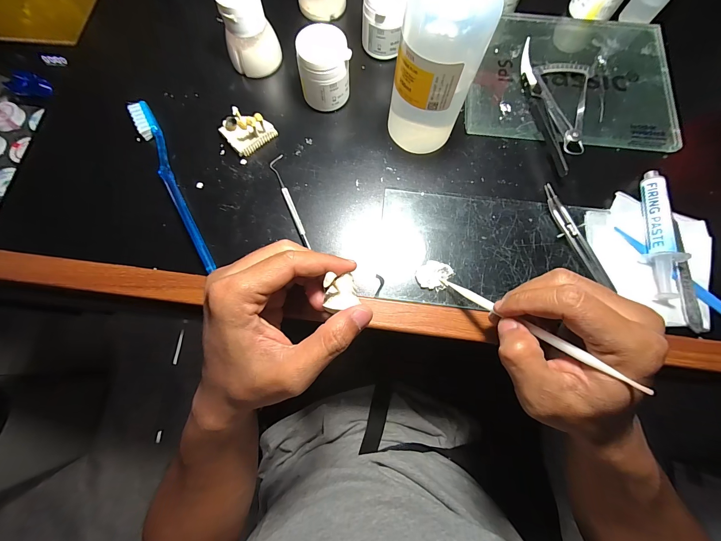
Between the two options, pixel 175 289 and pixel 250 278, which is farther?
pixel 175 289

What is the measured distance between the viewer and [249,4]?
260 mm

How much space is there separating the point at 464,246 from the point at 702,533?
0.28m

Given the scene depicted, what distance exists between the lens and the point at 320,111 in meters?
0.30

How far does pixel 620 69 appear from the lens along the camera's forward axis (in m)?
0.31

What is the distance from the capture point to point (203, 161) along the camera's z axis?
11.08 inches

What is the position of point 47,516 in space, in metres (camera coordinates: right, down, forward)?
(-0.917, 0.719, 0.888)

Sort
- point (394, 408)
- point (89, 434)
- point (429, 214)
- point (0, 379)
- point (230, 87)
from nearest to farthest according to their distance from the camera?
point (429, 214) < point (230, 87) < point (394, 408) < point (0, 379) < point (89, 434)

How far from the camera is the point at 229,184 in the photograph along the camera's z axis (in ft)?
0.91

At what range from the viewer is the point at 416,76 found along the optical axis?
0.21 m

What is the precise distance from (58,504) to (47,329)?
0.55 metres

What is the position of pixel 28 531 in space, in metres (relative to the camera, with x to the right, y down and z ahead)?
(-0.954, 0.747, 0.872)

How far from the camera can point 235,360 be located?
0.18m

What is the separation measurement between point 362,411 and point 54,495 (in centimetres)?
111.4

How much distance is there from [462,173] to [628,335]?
0.597 ft

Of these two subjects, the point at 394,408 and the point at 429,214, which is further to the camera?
the point at 394,408

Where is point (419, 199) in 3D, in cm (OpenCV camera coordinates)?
(5.3, -6.5, 27.5)

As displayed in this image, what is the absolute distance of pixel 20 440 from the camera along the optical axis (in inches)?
28.74

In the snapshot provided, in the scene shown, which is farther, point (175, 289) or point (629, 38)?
point (629, 38)

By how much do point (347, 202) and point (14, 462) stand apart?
41.98 inches

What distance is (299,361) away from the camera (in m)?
0.18

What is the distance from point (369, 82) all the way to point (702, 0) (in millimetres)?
558

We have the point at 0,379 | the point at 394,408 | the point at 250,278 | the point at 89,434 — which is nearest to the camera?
the point at 250,278
